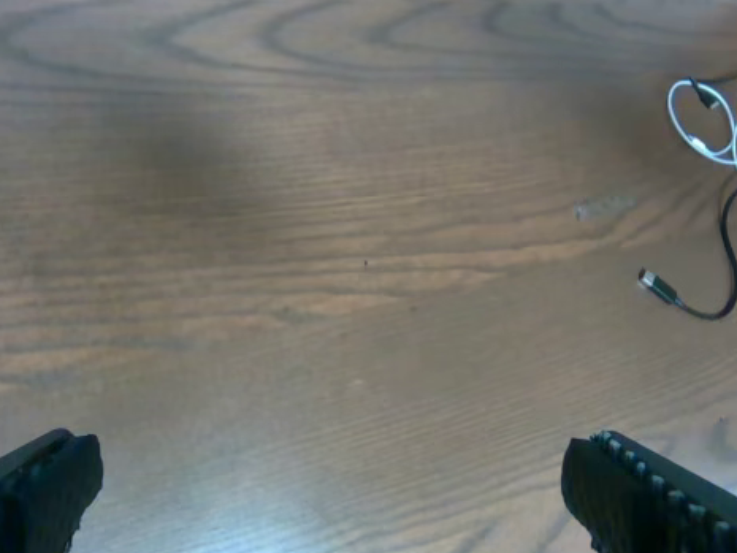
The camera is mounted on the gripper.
The estimated depth of the spot at pixel column 311, row 236 from the camera is 399 mm.
The spot at pixel column 707, row 289 has a depth from the camera of 542 mm.
Between the spot at pixel column 656, row 100 and the spot at pixel column 549, row 487, the one that comes first in depth is the spot at pixel column 549, row 487.
The spot at pixel column 496, row 230 sits 465 mm from the camera.
The camera sees the spot at pixel column 552, row 211 at a depth of 496 mm.
The spot at pixel column 549, row 487 and the spot at pixel column 656, row 100 are 451 mm apart.
Relative to the camera, the spot at pixel column 338, row 363 sits at a depth of 378 mm.
